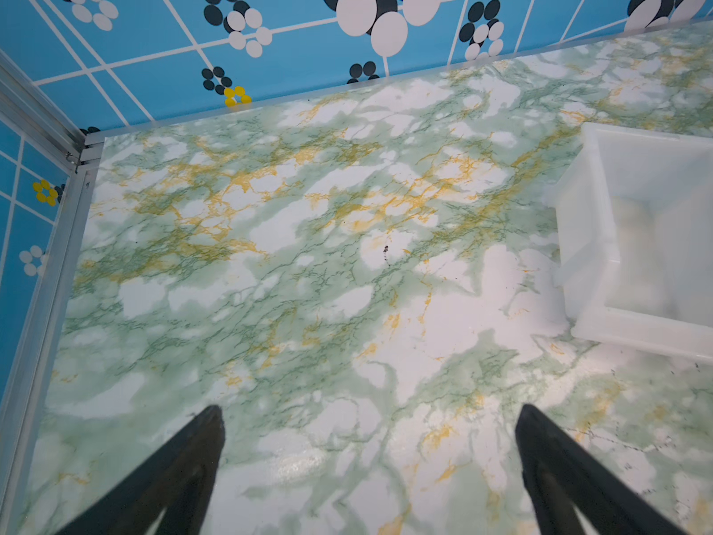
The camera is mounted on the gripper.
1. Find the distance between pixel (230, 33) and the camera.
~37.3 cm
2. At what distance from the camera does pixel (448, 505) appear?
~22.8 cm
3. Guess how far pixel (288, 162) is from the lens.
~37.2 cm
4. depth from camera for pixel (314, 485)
~23.8 cm
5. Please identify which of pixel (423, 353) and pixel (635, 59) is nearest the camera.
pixel (423, 353)
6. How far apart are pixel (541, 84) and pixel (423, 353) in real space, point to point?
~40.4 cm
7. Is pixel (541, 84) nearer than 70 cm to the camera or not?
yes
